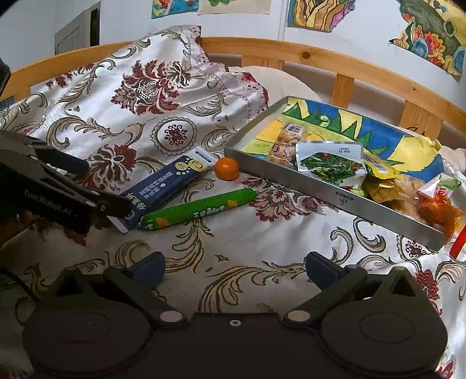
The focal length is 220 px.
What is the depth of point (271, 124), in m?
0.411
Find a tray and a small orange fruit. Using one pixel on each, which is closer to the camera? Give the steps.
Tray: pixel (421, 233), depth ≈ 19.5 cm
Small orange fruit: pixel (227, 167), depth ≈ 28.6 cm
Comparison: 19.5 < 28.6
Answer: tray
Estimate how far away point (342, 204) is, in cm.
24.8
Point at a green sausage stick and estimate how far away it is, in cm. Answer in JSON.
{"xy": [185, 212], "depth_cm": 22.4}
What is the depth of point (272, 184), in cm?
28.8
